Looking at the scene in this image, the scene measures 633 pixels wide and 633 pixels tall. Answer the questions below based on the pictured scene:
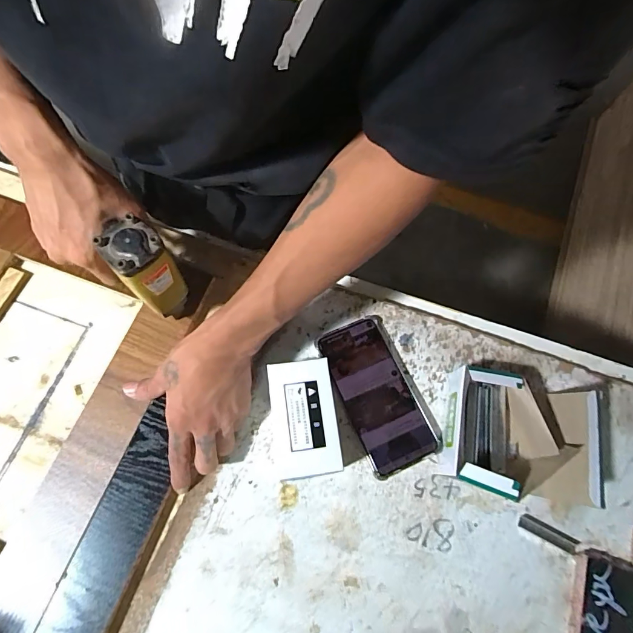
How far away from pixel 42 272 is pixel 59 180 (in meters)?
0.22

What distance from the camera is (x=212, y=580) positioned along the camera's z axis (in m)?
0.38

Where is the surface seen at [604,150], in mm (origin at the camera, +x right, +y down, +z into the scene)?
(943, -542, 1305)

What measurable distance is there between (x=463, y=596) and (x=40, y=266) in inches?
23.00

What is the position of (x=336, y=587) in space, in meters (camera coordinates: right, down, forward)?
(0.019, 0.259, 0.379)

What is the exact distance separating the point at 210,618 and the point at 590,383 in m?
0.47

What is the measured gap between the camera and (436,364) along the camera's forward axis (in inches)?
18.10

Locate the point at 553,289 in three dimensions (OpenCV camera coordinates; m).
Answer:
(0.769, -0.087, 1.292)

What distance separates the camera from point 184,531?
15.35 inches

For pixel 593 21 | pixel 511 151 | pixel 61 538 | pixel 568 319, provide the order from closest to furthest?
pixel 593 21 → pixel 511 151 → pixel 61 538 → pixel 568 319

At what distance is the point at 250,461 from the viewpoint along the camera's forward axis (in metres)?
0.41

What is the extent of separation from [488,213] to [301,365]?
150.1 centimetres

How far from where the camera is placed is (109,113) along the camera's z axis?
0.851 ft

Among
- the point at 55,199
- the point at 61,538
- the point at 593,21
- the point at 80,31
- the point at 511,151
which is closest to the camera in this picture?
the point at 593,21

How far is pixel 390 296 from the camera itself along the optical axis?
1.659ft

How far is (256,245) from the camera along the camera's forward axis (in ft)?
1.49

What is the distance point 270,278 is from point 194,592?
302mm

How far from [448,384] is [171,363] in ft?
0.97

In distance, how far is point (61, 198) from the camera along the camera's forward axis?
315mm

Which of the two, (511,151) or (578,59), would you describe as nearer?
(578,59)

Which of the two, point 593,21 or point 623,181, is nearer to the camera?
point 593,21

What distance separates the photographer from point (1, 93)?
0.932 feet

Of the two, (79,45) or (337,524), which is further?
(337,524)
